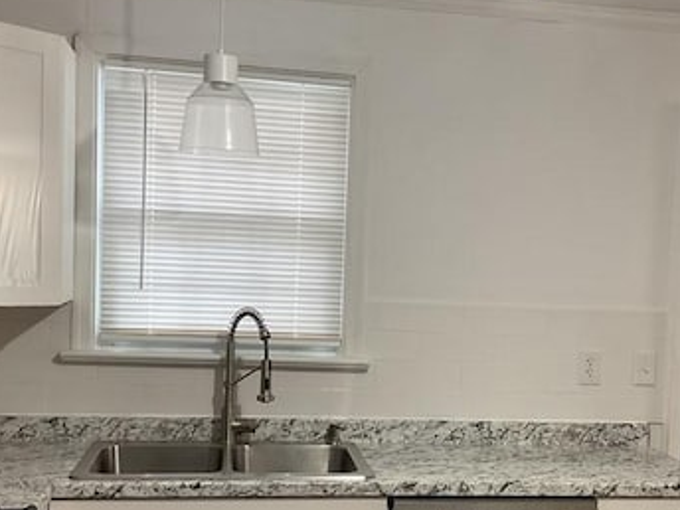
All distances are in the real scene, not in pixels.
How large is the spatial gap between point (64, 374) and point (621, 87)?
77.9 inches

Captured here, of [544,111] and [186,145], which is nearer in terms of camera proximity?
[186,145]

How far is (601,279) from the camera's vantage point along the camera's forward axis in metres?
3.34

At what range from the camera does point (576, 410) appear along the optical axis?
333 cm

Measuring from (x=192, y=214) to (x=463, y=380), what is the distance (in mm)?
1002

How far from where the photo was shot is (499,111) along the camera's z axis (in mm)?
3308

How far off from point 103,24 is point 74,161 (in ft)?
1.36

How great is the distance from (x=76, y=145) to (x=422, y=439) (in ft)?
4.56

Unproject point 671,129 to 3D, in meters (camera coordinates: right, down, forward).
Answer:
(1.09, -0.41, 3.35)

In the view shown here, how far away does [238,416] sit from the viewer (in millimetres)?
3211

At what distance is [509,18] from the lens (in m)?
3.31

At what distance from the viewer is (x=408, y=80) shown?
329 centimetres

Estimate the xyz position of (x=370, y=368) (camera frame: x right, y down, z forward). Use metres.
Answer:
(0.10, 0.36, 3.27)

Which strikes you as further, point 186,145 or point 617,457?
point 617,457

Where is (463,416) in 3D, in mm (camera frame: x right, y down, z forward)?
(401, 523, 3305)

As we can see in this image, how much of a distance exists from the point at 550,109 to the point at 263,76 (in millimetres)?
915

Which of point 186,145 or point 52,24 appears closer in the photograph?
point 186,145

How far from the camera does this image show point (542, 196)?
3.32 meters

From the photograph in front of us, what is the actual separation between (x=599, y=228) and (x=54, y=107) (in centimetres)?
171

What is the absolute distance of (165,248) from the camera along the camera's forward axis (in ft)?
10.6

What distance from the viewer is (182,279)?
3.25 metres
